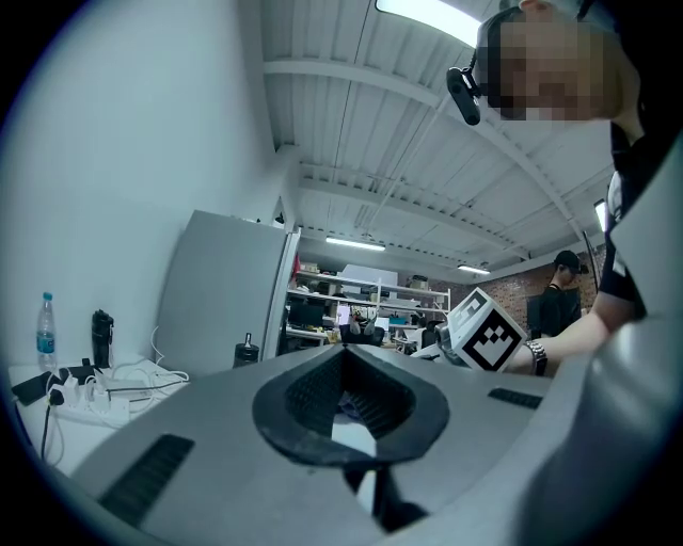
Point (231, 308) — depth?
A) 2.68 m B) 0.58 m C) 1.25 m D) 5.76 m
B
What is the distance between the camera and point (403, 185)?
A) 0.95 m B) 2.01 m
B
How much distance separates the camera from point (404, 257)?
A) 4.04 m B) 2.09 m
A
Point (251, 157) — depth?
A) 1.10 m B) 1.64 m
A
Need depth of point (338, 160) from the camera.
A) 4.16 m B) 2.75 m C) 1.82 m D) 6.29 m
C
Relative to the camera, is point (424, 127) farther off than point (223, 186)?
A) No B) Yes
B
How distant is point (404, 257) from point (223, 186)?
A) 10.38 m B) 3.99 m C) 2.48 m D) 6.44 m
B
